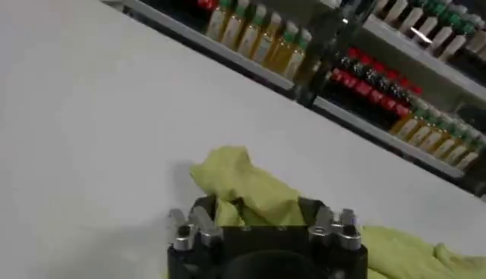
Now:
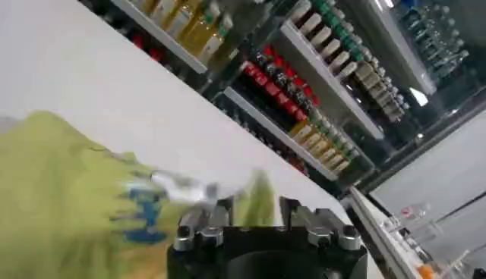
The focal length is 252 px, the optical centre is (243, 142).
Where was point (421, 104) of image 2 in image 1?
out of view
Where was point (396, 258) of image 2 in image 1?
out of view
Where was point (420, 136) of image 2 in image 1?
out of view
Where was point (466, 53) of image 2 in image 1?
out of view
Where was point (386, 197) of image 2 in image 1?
out of view
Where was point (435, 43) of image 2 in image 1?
out of view
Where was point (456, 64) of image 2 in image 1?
out of view
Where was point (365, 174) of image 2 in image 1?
out of view
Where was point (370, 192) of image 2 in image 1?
out of view
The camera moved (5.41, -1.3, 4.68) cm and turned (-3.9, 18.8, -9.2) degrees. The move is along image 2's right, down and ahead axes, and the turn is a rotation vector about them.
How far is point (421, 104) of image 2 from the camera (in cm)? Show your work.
Match in image 1: out of view, so can't triangulate
Estimated depth ≈ 137.6 cm
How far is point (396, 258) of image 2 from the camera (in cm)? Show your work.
Match in image 1: out of view, so can't triangulate
Estimated depth ≈ 101.6 cm
